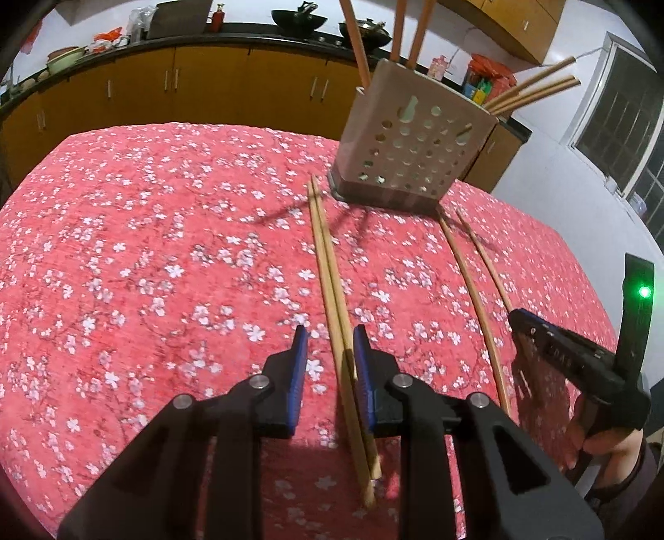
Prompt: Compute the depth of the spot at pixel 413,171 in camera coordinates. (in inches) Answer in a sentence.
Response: Seen from the camera, the spot at pixel 413,171 lies at a depth of 9 in.

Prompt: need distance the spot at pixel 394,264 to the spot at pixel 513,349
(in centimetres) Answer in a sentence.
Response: The distance of the spot at pixel 394,264 from the spot at pixel 513,349 is about 15 cm.

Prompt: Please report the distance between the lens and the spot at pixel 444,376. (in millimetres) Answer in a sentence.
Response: From the lens, the spot at pixel 444,376 is about 155 mm away.

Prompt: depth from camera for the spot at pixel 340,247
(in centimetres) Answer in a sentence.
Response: The range from the camera to the spot at pixel 340,247 is 20 cm.

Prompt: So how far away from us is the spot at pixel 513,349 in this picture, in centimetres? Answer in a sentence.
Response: The spot at pixel 513,349 appears at a camera distance of 19 cm.

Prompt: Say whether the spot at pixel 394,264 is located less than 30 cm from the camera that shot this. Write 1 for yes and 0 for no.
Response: 1

